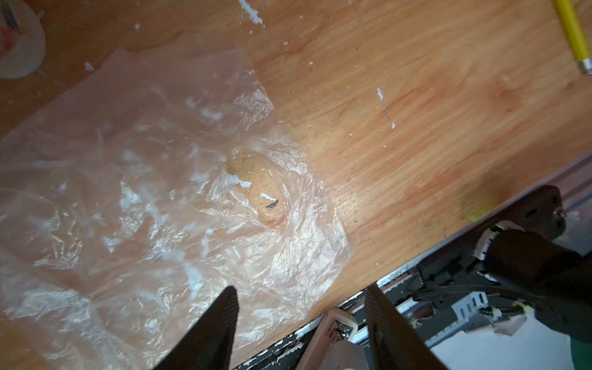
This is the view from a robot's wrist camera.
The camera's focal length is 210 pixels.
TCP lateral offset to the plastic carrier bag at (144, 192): 6 in left.
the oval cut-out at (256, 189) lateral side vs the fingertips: Left.
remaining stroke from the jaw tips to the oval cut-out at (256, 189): 5 in.
